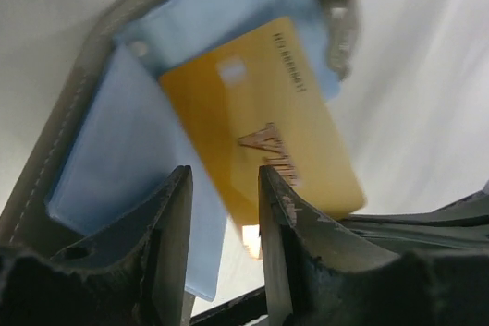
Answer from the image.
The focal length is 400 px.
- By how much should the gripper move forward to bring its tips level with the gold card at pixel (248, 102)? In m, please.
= 0.021
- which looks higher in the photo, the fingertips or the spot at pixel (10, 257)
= the fingertips
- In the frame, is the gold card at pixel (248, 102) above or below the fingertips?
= above
